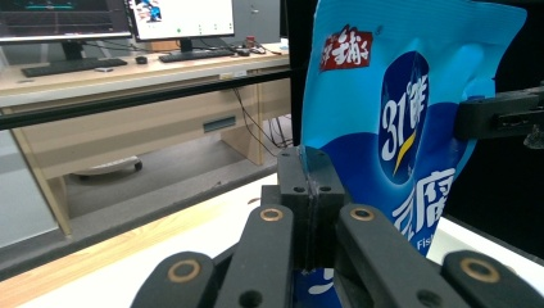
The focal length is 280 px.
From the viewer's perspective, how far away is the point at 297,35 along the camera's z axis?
4.589 ft

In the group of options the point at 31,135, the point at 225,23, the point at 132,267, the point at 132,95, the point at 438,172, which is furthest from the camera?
the point at 225,23

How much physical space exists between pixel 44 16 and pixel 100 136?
0.64 m

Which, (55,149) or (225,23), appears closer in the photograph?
(55,149)

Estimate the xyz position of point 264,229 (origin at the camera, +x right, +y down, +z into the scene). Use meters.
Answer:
(-0.002, 0.017, 0.064)

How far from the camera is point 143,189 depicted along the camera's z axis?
1709mm

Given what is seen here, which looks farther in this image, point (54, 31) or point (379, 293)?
point (54, 31)

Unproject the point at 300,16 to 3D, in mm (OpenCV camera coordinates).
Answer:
(139, -675, 1355)

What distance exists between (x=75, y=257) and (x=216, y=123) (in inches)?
47.56

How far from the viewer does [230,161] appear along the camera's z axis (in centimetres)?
202.5

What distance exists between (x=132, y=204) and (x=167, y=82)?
0.74 m

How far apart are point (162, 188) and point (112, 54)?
3.214 feet

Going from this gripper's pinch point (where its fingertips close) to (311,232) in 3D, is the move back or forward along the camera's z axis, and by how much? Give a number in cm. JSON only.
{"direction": "back", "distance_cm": 3.1}

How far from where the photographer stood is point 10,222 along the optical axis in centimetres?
119.5

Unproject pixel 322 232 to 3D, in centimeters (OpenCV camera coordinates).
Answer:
(1.5, 2.3, 8.2)

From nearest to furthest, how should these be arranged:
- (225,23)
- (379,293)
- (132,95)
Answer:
(379,293)
(132,95)
(225,23)

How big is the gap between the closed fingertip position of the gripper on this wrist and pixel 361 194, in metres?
0.06

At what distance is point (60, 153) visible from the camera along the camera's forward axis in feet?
4.10

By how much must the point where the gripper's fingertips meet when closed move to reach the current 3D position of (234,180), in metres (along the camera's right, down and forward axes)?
(-0.256, 0.161, 1.685)

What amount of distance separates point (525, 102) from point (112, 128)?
58.71 inches

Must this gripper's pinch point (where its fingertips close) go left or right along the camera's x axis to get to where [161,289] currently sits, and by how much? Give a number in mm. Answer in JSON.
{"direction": "left", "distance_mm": 30}

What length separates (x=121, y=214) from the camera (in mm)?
1505

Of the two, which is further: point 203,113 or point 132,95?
point 203,113

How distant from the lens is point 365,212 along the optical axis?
0.241 feet

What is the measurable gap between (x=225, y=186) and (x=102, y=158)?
26.90 inches

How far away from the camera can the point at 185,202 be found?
5.240 feet

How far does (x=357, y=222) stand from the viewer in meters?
0.07
